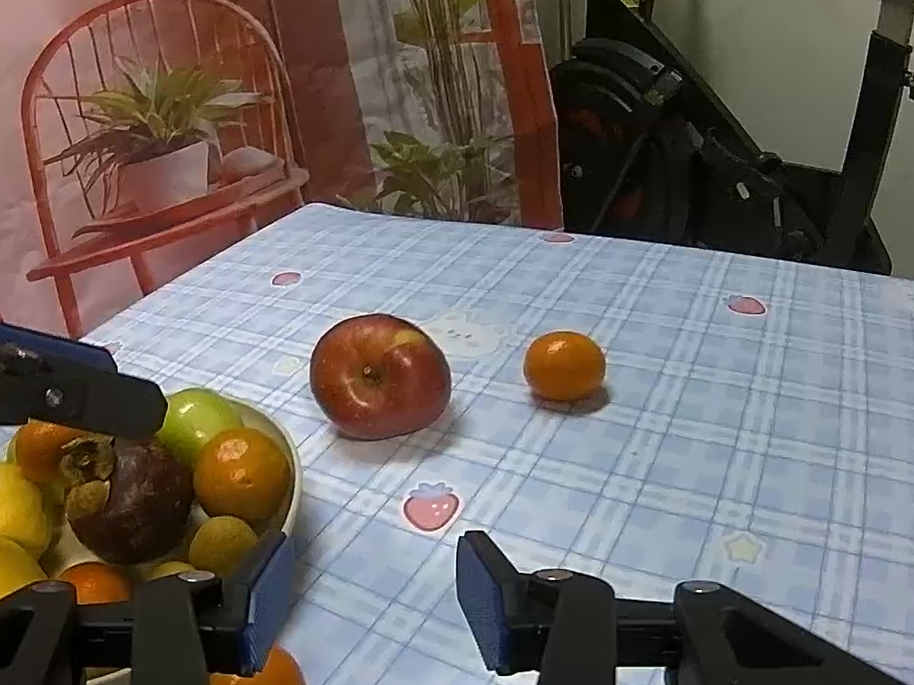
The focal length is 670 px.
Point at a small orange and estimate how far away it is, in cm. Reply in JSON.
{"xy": [564, 366], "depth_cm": 31.5}
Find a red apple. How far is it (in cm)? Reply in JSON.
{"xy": [379, 377], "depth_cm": 30.7}
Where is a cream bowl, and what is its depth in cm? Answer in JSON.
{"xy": [296, 490], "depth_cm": 27.1}
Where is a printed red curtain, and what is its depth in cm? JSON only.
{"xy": [108, 57], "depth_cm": 81.6}
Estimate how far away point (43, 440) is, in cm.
27.1
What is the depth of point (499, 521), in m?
0.271
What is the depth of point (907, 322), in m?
0.319
